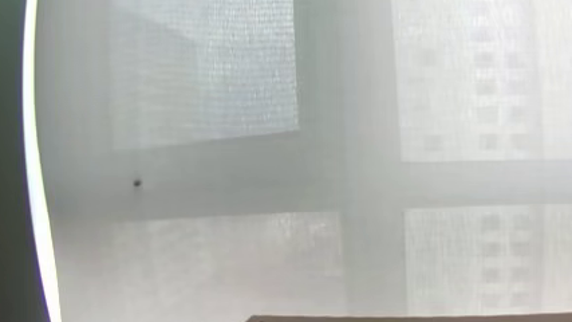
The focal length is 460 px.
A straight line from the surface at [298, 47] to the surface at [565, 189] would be 15 in long.
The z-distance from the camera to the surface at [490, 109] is 20 in.
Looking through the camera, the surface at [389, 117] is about 22 in away.
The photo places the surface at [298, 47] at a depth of 22 in.
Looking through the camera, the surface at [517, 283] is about 20 in away.
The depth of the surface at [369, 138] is 22 in.
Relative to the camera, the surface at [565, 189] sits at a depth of 20 in.
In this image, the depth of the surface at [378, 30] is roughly 21 in.
